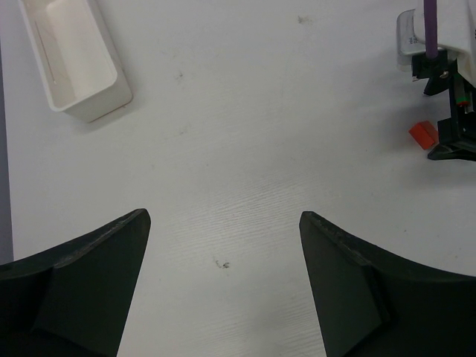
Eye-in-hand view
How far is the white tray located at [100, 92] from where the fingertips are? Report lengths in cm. 30.3
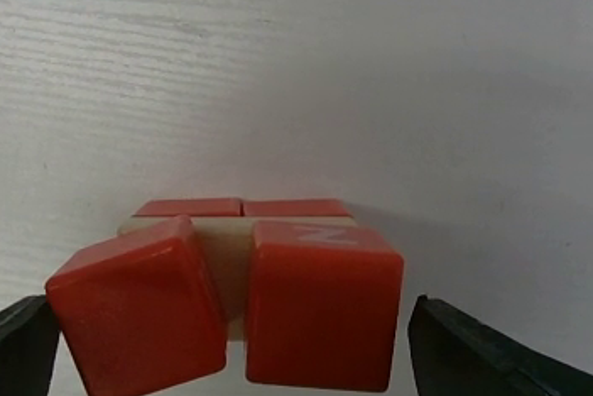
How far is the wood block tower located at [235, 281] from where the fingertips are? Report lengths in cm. 1.1
